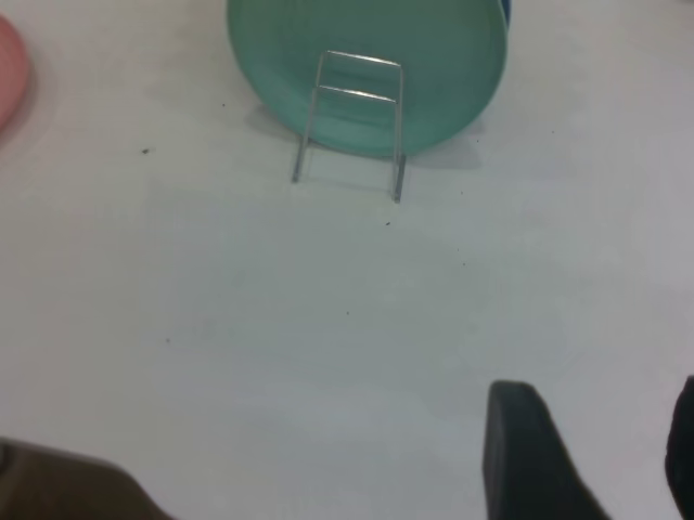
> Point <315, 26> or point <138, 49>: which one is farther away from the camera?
point <138, 49>
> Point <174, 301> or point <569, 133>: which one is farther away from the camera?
point <569, 133>
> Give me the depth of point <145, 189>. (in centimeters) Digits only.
53
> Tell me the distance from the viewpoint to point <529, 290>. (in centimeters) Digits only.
50
